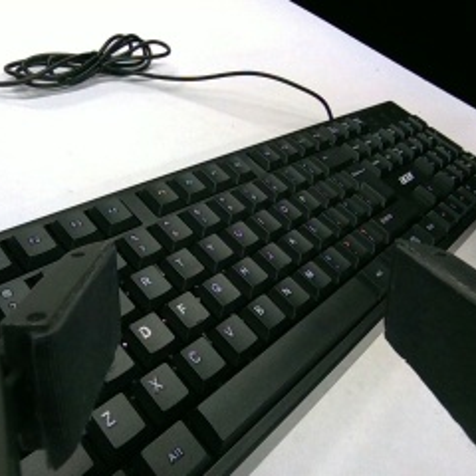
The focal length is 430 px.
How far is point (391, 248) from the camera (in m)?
0.246
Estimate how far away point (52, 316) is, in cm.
6.9
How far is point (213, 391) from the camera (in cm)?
16.0
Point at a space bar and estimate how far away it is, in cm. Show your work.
Pixel: (237, 405)
Edges: (271, 348), (299, 379)
Size in the image = sqrt((299 - 271)**2 + (379 - 348)**2) = 42 px
Physical size ~ 1.6 cm
Depth = focal length * physical size / size in the image = 430 * 1.6 / 42 = 16.4 cm
